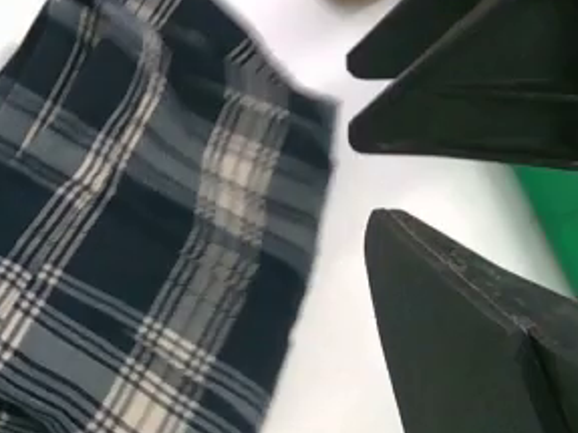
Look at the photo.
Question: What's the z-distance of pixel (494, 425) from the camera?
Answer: That's 9.7 centimetres.

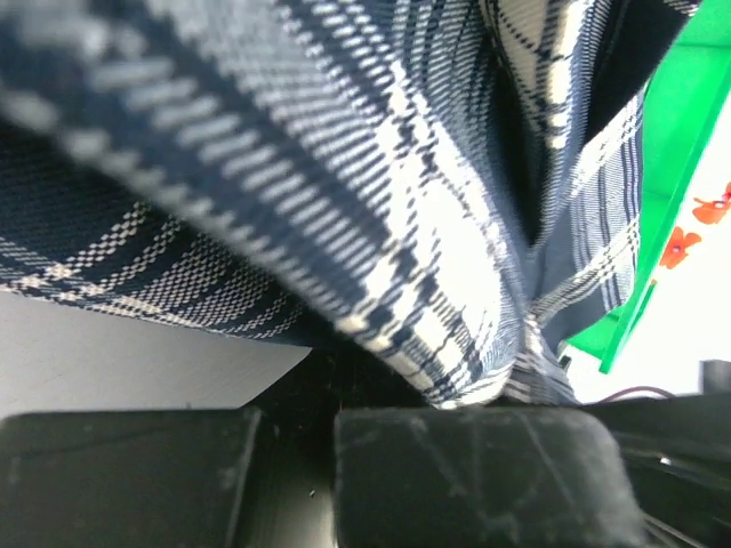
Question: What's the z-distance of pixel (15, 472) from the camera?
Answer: That's 2.9 centimetres.

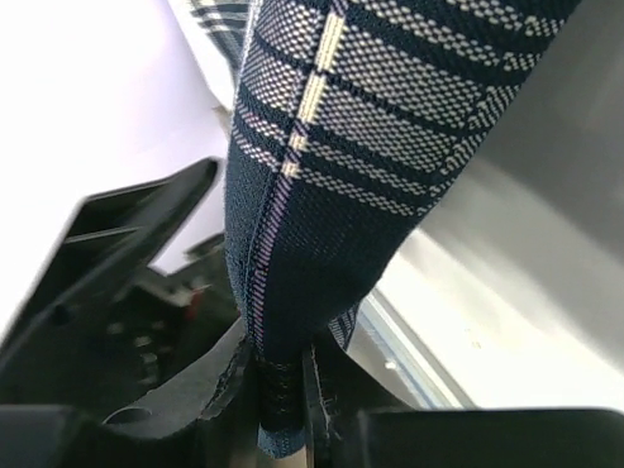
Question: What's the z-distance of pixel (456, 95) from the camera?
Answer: That's 7.5 centimetres.

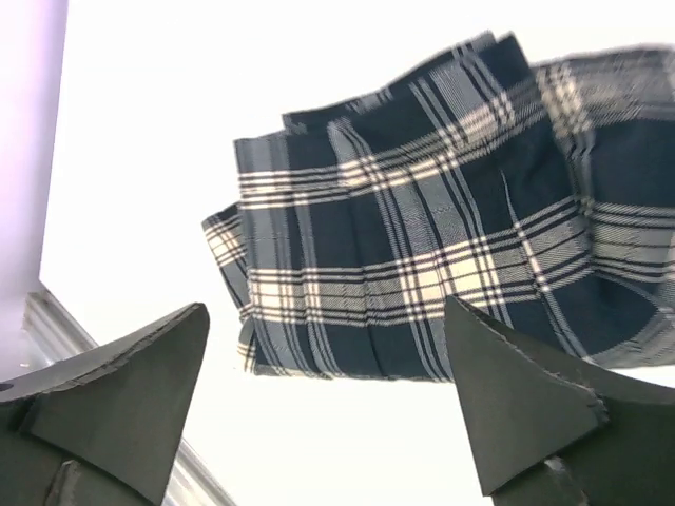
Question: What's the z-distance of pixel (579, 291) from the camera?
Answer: That's 22.7 centimetres.

